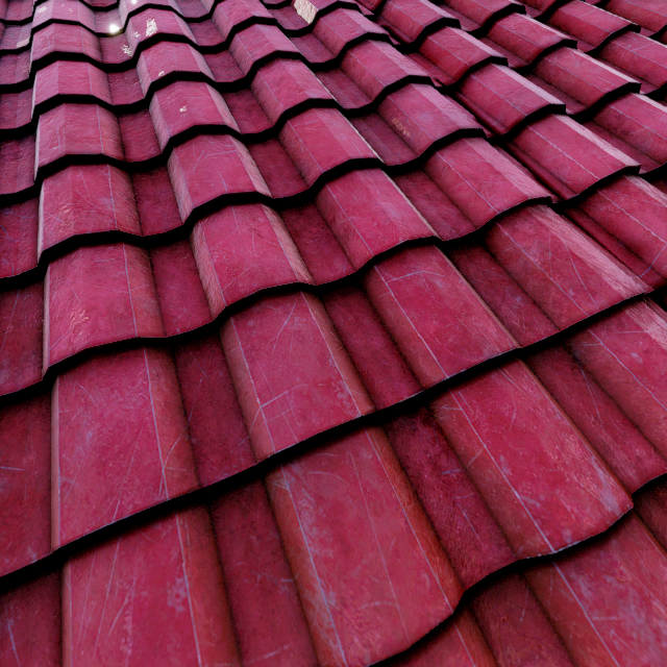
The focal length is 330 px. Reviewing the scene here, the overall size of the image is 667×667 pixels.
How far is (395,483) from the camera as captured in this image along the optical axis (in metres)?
0.92

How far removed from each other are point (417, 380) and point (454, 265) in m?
0.54

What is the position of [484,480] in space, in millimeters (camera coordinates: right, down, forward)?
(424, 415, 939)

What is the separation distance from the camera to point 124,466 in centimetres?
88

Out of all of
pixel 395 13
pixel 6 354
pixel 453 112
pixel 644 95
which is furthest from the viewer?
pixel 395 13

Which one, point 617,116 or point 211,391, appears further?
point 617,116

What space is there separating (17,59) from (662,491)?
3664 millimetres

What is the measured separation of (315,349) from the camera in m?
1.06

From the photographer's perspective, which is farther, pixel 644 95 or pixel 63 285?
pixel 644 95

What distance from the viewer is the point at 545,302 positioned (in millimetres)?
1205

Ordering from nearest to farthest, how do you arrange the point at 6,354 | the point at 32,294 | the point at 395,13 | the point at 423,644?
the point at 423,644
the point at 6,354
the point at 32,294
the point at 395,13

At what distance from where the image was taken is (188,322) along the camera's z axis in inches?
46.4

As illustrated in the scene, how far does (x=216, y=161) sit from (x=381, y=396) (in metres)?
1.21

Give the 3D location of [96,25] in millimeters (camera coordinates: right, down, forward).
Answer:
(-1537, -1997, 2162)

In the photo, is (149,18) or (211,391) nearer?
(211,391)

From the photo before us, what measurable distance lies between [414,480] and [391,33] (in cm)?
265

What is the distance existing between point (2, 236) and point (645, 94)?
3.25 meters

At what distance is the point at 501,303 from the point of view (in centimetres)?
124

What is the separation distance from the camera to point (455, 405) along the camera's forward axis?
1.01m

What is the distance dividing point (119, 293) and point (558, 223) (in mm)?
1666

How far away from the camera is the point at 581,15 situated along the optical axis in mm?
2139

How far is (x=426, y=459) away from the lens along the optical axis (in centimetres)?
101

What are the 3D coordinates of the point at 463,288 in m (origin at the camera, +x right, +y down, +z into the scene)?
(0.46, -0.16, 1.18)
